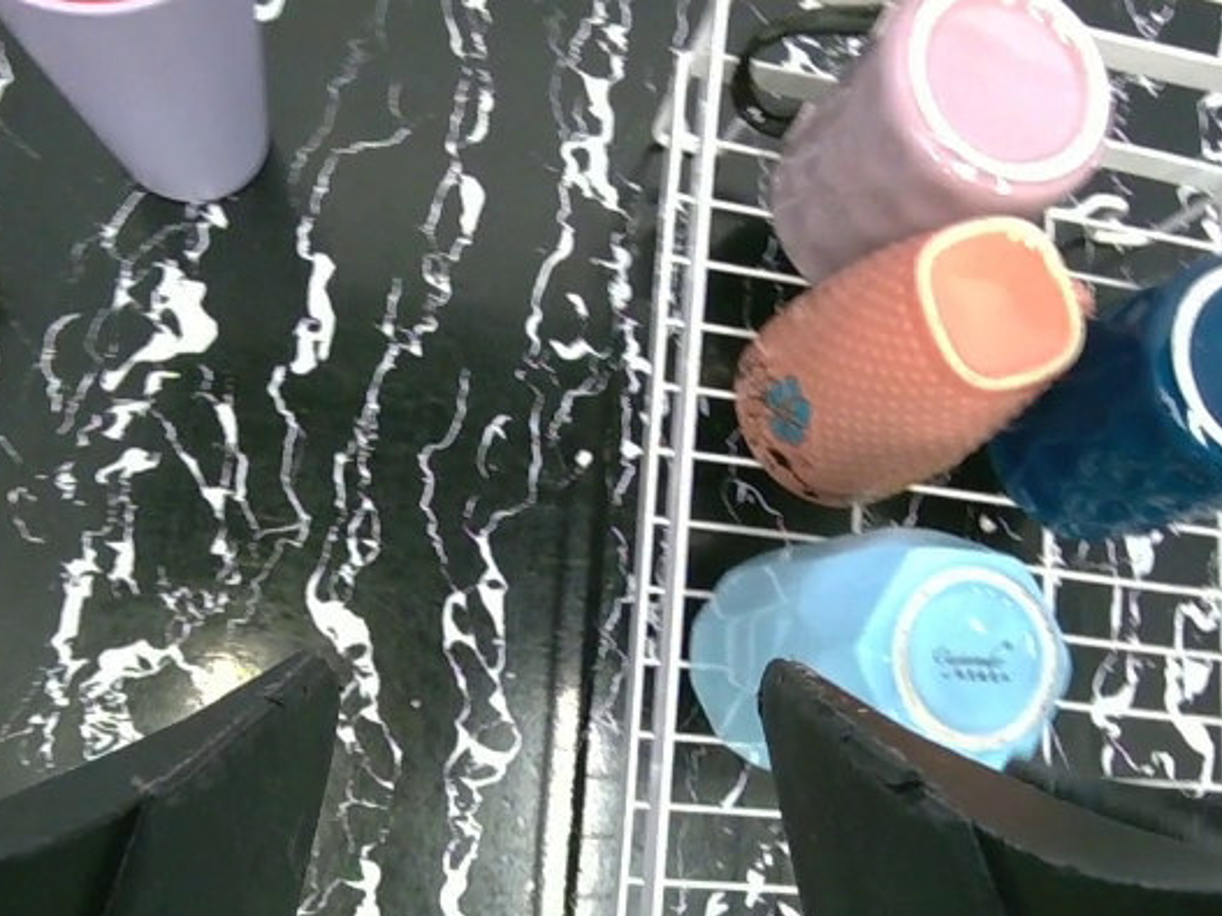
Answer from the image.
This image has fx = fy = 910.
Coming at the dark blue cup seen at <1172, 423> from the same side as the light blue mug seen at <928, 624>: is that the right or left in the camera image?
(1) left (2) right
(1) left
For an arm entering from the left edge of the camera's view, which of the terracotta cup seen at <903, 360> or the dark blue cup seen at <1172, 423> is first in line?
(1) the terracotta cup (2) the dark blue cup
(1) the terracotta cup
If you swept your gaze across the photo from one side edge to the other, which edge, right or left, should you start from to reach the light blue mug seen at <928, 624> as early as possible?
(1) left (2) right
(2) right
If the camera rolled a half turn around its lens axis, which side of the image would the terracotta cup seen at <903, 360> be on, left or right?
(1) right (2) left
(2) left
